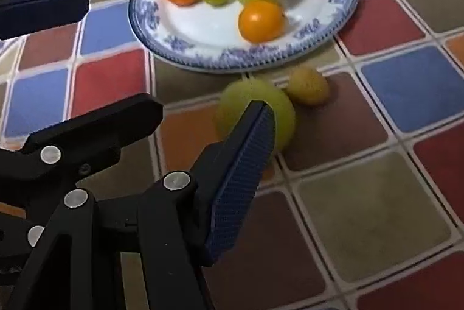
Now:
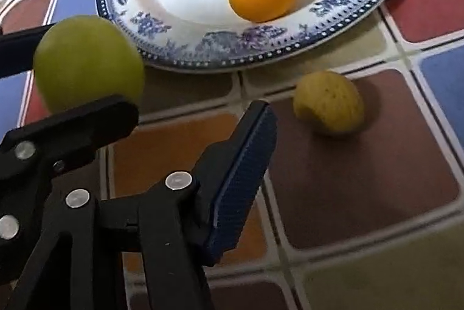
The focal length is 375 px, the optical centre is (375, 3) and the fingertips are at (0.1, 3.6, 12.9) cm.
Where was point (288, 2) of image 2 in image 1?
[278, 30]
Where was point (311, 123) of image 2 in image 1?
[299, 99]
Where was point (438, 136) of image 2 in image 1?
[373, 107]
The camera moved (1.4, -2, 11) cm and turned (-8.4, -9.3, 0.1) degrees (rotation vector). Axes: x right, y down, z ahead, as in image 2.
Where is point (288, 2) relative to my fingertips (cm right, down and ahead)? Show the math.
Same point in image 1: (278, 30)
Lens distortion: small
With the camera's turn undone = (278, 30) rotated by (8.4, 9.3, -0.1) degrees = (341, -25)
Parallax in x = 341 − 288 = 53 px
Pixels from centre = 341 − 375 = -34 px
Depth = (focal length × move right − pixels from centre × move ahead) ÷ parallax = (375 × 1.4 − (-34) × 11) ÷ 53 = (525 − (-374)) ÷ 53 = 899 ÷ 53 = 17.0 cm
Right of the camera = (x − centre x) × depth ÷ focal length = (288 − 375) × 17.0 ÷ 375 = -3.9 cm
Down from the camera = (y − centre y) × depth ÷ focal length = (2 − 3) × 17.0 ÷ 375 = 0.0 cm
Offset = (right, down, depth) − fingertips = (-3.9, 0.0, 17.0) − (0.1, 3.6, 12.9) = (-4.0, -3.6, 4.1) cm
Between the fingers? no
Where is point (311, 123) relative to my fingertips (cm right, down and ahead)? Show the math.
Same point in image 1: (299, 99)
Lens distortion: small
With the camera's turn undone = (299, 99) rotated by (8.4, 9.3, -0.1) degrees = (362, 41)
Parallax in y = 41 − 123 = -82 px
Pixels from centre = 41 − 3 = 38 px
Depth = (focal length × move down − pixels from centre × move ahead) ÷ parallax = (375 × (-2) − 38 × 11) ÷ (-82) = (-750 − 418) ÷ (-82) = -1168 ÷ (-82) = 14.2 cm
Right of the camera ≈ -2.6 cm
Down from the camera ≈ 4.8 cm
Offset = (right, down, depth) − fingertips = (-2.6, 4.8, 14.2) − (0.1, 3.6, 12.9) = (-2.7, 1.2, 1.3) cm
Between the fingers? maybe
